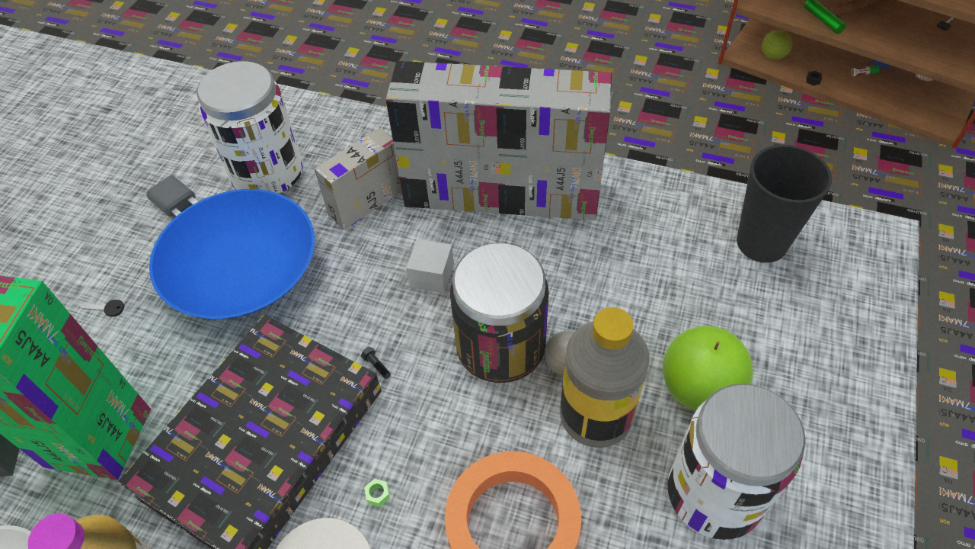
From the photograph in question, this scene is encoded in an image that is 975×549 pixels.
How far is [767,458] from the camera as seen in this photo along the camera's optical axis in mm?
547

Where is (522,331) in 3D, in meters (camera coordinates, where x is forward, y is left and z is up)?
(0.662, -0.030, -0.049)

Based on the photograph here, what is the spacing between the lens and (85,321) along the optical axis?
31.05 inches

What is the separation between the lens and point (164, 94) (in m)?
0.991

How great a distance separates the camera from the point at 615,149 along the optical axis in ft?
5.898

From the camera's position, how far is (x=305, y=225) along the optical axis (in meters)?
0.812

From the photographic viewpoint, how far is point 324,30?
2091 millimetres

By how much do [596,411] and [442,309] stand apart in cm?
21.4

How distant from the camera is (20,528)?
0.640 m

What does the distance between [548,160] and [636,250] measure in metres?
0.138

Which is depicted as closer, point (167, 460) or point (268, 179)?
point (167, 460)

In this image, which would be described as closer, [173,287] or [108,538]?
[108,538]

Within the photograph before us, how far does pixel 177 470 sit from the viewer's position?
2.147ft

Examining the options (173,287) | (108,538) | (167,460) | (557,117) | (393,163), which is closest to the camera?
(108,538)

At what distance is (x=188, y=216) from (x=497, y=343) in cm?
38.1

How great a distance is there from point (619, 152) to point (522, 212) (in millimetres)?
1002

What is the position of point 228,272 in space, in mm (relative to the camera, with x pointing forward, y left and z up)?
(815, 272, 2)
